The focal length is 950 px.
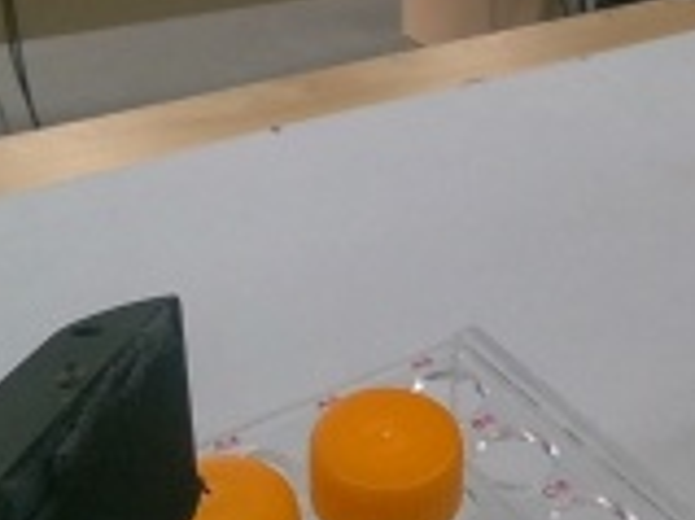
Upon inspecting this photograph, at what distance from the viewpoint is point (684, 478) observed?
27.8cm

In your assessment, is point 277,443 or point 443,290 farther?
point 443,290

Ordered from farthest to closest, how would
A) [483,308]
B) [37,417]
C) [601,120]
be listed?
[601,120], [483,308], [37,417]

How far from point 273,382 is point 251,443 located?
0.411 feet

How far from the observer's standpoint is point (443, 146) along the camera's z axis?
1.537 ft

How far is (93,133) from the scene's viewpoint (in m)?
0.53

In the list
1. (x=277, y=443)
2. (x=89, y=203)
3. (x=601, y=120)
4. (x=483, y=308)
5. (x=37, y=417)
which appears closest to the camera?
(x=37, y=417)

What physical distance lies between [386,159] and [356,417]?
337 mm

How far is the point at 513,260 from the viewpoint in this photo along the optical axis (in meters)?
0.38

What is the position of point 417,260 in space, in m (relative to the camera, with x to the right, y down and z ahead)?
(0.029, 0.000, 0.386)

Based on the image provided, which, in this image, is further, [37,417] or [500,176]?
[500,176]

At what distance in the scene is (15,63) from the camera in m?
1.58

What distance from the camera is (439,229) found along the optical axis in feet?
1.33

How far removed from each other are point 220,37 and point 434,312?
224.0cm

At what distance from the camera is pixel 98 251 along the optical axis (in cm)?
39.6

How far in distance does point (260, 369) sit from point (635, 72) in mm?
324

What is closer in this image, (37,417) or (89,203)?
(37,417)

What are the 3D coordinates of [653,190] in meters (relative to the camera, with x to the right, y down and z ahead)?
(0.142, -0.033, 0.430)

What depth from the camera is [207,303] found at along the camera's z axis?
36.5 cm

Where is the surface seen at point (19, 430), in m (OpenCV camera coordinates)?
(-0.025, 0.013, 0.076)

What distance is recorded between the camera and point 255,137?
47.7 cm

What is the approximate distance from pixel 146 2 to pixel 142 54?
80.2cm

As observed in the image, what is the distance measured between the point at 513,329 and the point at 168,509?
0.872 ft
